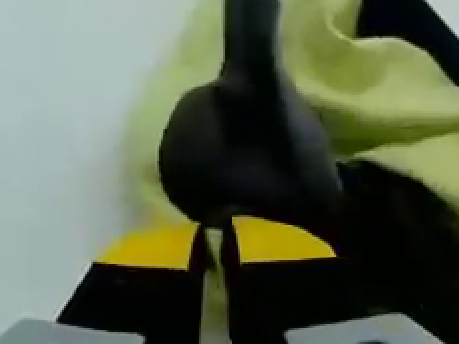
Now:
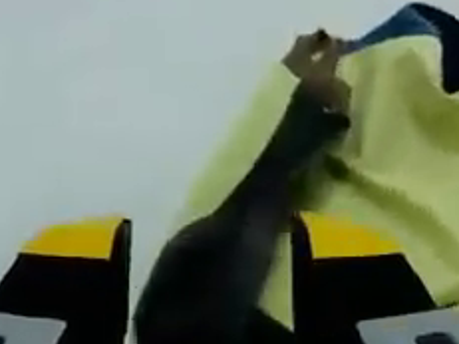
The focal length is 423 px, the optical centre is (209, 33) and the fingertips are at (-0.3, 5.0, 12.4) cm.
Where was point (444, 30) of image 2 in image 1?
out of view
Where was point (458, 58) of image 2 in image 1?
[380, 8]
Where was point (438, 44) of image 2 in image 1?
out of view
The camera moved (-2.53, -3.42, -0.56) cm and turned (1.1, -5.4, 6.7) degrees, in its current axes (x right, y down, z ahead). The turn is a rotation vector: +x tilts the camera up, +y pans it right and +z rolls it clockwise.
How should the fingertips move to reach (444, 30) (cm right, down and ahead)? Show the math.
In image 1: out of view, so can't triangulate
Depth by eye ≈ 27.2 cm
Right of the camera ≈ 17.0 cm
Down from the camera ≈ -0.2 cm
Offset = (right, down, depth) - fingertips = (17.0, -0.2, 27.2) - (-0.3, 5.0, 12.4) = (17.3, -5.2, 14.8) cm
Between the fingers? no
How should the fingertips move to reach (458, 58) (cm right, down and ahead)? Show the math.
In image 1: (380, 8)
Lens distortion: too large to triangulate
Depth by eye ≈ 26.0 cm
Right of the camera ≈ 17.5 cm
Down from the camera ≈ 1.8 cm
Offset = (right, down, depth) - fingertips = (17.5, 1.8, 26.0) - (-0.3, 5.0, 12.4) = (17.8, -3.2, 13.6) cm
Between the fingers? no
